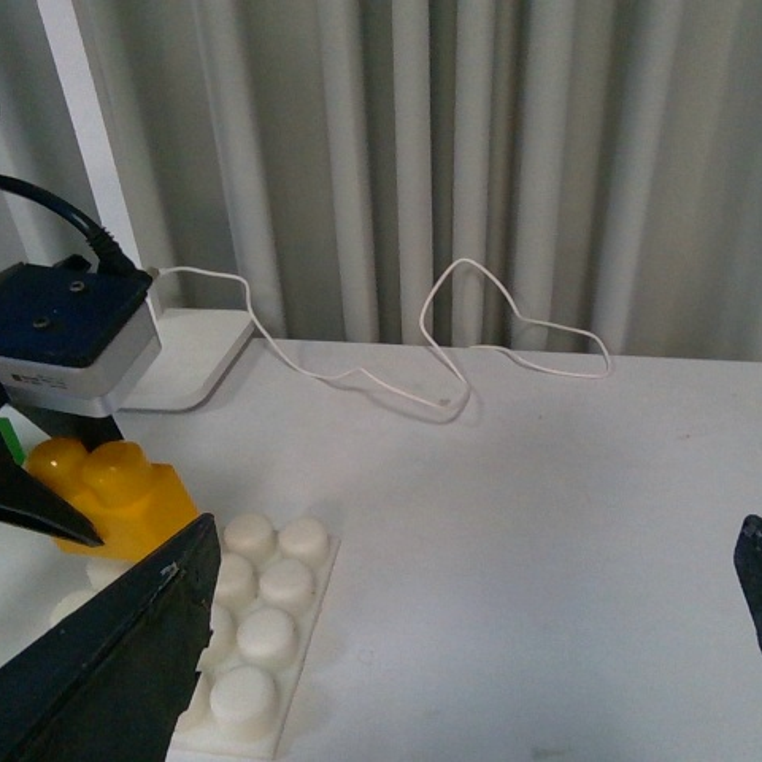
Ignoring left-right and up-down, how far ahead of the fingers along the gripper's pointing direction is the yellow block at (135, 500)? 0.133 m
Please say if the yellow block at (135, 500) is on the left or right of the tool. left
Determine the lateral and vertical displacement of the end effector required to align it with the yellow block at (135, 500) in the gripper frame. 0.127 m left and 0.107 m down
